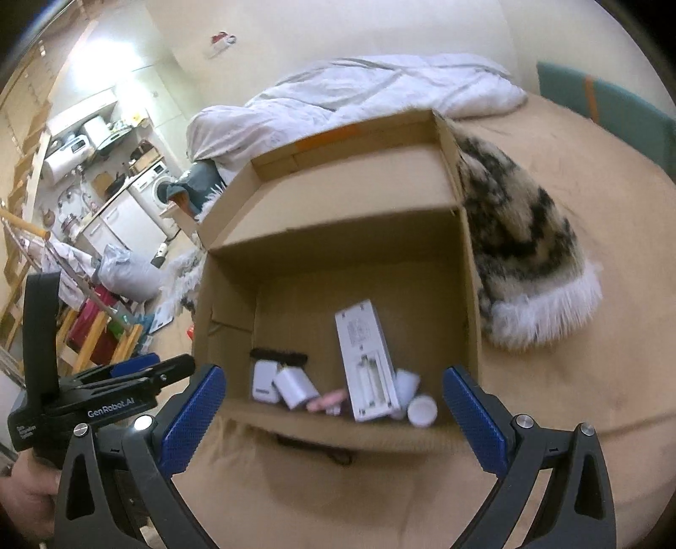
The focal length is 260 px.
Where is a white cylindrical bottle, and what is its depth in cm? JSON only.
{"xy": [407, 384], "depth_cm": 23.4}
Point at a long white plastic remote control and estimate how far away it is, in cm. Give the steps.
Position in the image: (367, 362)
Edge pixels: (344, 369), (389, 356)
Apparent size = √((389 - 344)² + (369 - 356)²) = 47 px
True size ≈ 4.6 cm
Distance = focal length × true size / apparent size = 260 × 4.6 / 47 = 25.4 cm
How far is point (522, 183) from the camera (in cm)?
20.8
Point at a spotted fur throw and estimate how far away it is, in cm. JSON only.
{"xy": [519, 236], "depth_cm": 23.0}
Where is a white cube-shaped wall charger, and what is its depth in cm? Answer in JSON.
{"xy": [293, 387], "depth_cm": 26.4}
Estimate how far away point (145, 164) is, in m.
2.117
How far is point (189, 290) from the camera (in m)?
0.388
